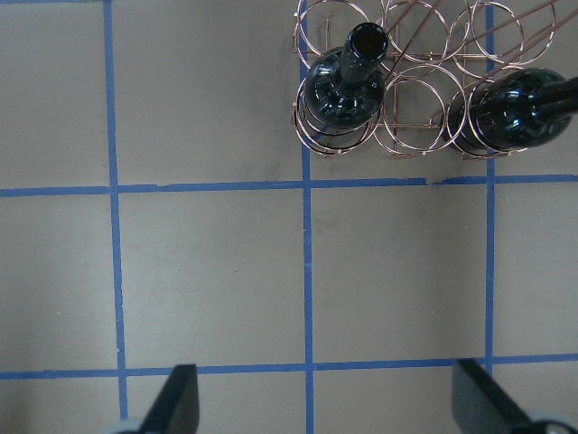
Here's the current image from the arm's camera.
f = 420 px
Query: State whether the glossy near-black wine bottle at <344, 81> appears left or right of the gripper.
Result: Going by the photo, right.
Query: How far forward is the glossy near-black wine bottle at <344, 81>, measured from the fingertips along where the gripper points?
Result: Looks like 0.190 meters.
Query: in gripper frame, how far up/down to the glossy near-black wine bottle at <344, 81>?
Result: Shift 0.150 meters up.
